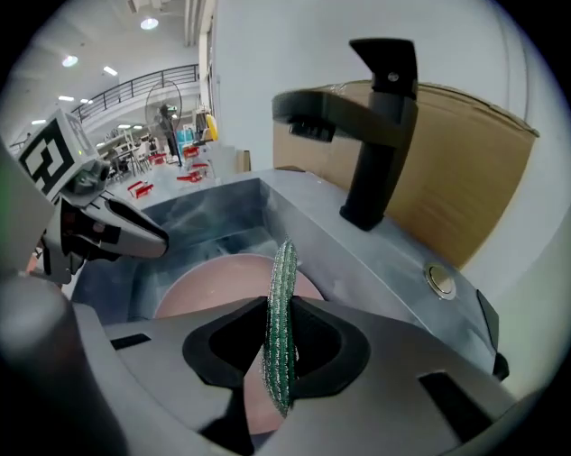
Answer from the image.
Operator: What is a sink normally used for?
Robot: It is used for washing things with running water.
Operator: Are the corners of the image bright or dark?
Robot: Dark, with black corners.
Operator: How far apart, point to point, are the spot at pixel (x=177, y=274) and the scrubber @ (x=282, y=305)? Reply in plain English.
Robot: Best guess: 0.245m.
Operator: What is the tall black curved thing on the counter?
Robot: It is a faucet.
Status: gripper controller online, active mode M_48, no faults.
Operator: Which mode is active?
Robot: M_48
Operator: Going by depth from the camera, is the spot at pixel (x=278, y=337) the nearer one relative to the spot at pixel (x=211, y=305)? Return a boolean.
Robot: true
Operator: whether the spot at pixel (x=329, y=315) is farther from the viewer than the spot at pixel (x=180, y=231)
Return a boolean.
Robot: false
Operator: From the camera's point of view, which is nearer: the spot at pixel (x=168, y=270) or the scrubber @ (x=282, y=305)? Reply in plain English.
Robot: The scrubber @ (x=282, y=305), by the look of it.
